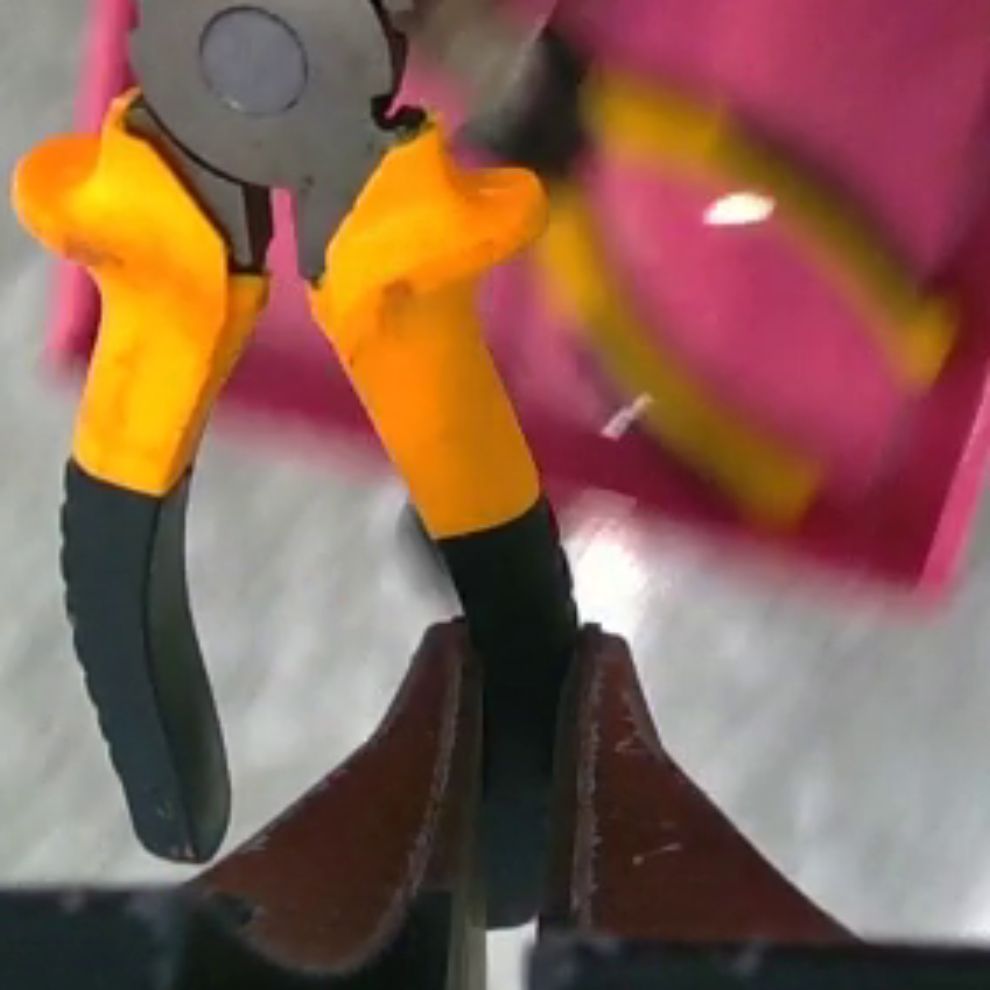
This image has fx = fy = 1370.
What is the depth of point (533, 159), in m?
0.258
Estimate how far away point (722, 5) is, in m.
0.255
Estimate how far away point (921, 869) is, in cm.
29.0
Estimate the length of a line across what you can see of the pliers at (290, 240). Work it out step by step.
True span ≈ 4.1 cm
Edge pixels: (83, 263), (542, 214)
Apparent span = √((542 - 83)² + (263 - 214)²) = 462 px
